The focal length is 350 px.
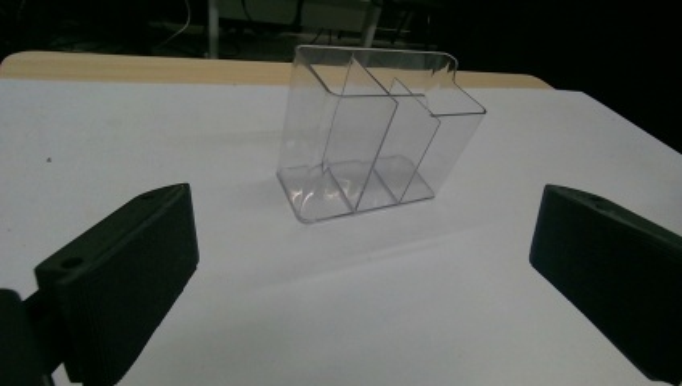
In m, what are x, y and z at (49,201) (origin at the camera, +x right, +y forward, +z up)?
(-0.177, 0.210, -0.005)

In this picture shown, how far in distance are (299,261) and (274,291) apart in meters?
0.027

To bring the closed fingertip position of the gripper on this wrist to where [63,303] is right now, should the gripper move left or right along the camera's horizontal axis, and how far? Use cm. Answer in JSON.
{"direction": "left", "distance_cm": 5.1}

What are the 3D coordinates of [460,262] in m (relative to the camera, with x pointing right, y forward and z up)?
(0.087, 0.253, -0.051)

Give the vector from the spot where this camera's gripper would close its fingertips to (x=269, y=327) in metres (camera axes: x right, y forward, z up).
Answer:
(-0.048, 0.076, -0.070)

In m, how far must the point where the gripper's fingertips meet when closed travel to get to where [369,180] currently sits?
0.134

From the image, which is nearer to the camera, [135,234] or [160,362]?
[135,234]

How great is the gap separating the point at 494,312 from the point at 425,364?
2.63 inches

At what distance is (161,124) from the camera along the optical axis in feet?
0.945

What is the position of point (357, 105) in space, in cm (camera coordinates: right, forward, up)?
(0.9, 19.6, 4.9)

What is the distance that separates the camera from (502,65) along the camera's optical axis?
135.1 centimetres

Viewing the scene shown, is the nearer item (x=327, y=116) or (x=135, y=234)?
(x=135, y=234)

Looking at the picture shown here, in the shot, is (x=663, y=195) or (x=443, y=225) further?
(x=663, y=195)

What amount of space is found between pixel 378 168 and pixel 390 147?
18 mm

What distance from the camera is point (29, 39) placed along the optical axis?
126.3 cm

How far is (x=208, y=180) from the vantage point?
25.4 cm

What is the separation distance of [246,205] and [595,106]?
0.601 metres

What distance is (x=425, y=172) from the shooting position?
267mm

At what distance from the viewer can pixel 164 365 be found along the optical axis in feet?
0.532

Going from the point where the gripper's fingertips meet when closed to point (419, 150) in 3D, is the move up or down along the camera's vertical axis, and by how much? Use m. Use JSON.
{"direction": "up", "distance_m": 0.032}

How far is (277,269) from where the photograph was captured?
0.703 feet

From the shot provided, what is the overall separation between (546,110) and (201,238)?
0.502m

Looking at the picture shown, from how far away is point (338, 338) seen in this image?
191 millimetres

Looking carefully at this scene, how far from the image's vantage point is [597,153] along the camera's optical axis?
43.9 centimetres

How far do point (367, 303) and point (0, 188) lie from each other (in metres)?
0.231

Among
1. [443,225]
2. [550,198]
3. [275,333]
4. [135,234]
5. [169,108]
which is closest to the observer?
[135,234]

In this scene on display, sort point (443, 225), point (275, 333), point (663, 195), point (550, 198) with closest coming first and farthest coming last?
point (550, 198) → point (275, 333) → point (443, 225) → point (663, 195)
